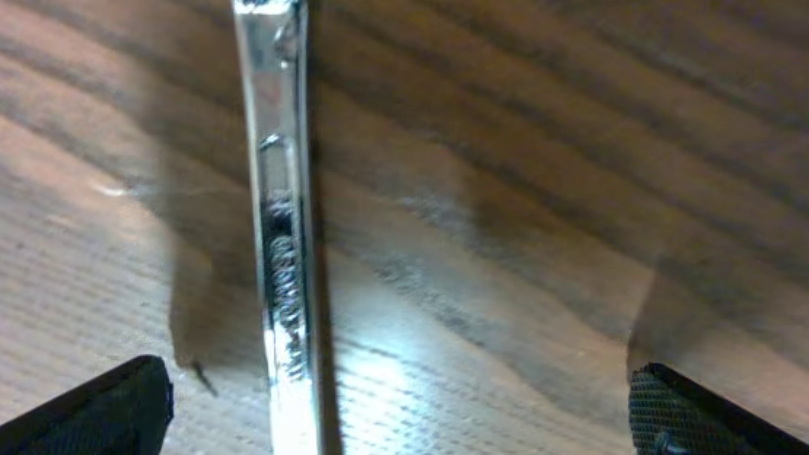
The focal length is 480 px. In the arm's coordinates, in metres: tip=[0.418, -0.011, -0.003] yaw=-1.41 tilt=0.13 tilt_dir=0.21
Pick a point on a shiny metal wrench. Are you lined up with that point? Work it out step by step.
Shiny metal wrench: at (282, 248)
Going straight down, the gripper lands at: (396, 360)
Error right in the picture: about -0.021 m
Error up in the picture: about 0.028 m
Picture right, in the arm's axes = (cos(yaw), sin(yaw)) = (cos(-1.41), sin(-1.41)) = (0.160, -0.987)
Picture up, in the arm's axes = (-sin(yaw), cos(yaw)) = (0.987, 0.160)
Move = error right * picture right + error up * picture up = -0.021 * (0.160, -0.987) + 0.028 * (0.987, 0.160) = (0.024, 0.025) m
Target = tip + move = (0.418, -0.011) + (0.024, 0.025) = (0.442, 0.014) m
Length of the move = sqrt(0.024^2 + 0.025^2) = 0.035 m
Lined up (within 0.02 m)? 0.035 >= 0.02, so no
